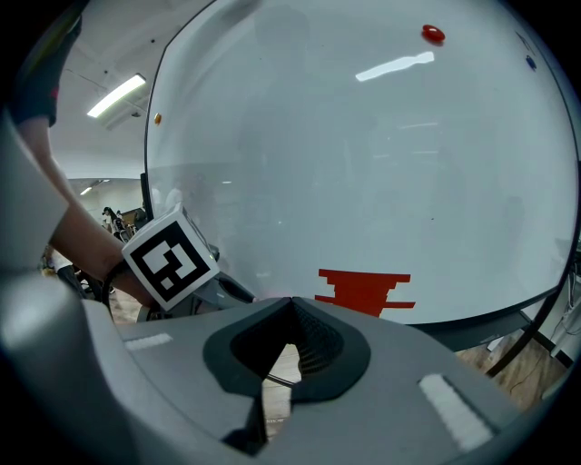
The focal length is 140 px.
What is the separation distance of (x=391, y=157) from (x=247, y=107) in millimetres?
184

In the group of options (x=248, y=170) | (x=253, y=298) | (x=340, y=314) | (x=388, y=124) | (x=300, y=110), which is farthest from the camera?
(x=253, y=298)

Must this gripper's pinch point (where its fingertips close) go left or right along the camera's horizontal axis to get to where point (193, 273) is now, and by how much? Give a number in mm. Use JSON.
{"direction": "left", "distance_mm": 84}

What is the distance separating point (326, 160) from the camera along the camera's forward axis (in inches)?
5.12

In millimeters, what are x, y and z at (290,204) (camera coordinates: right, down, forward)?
(-4, -28, 156)

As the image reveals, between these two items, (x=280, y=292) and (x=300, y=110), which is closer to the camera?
(x=300, y=110)

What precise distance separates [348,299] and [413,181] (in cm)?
15.5

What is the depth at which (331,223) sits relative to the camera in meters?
0.145

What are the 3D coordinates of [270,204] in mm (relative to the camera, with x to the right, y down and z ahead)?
(-29, -30, 165)

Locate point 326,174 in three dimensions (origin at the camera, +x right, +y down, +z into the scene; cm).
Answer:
(3.4, -5.6, 13.4)

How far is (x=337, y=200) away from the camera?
0.137 metres

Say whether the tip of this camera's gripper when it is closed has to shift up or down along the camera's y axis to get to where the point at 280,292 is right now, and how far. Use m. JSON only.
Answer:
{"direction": "down", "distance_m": 0.043}

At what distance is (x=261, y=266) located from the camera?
194 millimetres

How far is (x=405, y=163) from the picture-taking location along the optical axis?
0.337ft

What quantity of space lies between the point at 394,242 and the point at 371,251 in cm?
2.6

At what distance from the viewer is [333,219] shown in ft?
0.468

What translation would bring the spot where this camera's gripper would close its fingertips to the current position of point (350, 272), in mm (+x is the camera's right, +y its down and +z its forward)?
(74, -2, 44)

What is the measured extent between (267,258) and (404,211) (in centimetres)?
17.4

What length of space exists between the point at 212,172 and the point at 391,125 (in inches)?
9.41

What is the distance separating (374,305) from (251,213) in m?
0.203

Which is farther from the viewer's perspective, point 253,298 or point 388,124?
point 253,298

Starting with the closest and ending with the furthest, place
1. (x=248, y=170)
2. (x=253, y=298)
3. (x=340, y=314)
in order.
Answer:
(x=340, y=314) < (x=248, y=170) < (x=253, y=298)

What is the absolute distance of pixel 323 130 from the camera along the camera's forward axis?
122 millimetres

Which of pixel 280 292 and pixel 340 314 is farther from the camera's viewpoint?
pixel 280 292

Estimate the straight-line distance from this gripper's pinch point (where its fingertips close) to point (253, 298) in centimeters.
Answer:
12.8

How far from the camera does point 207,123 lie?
0.167 m

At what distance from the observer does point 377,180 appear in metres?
0.118
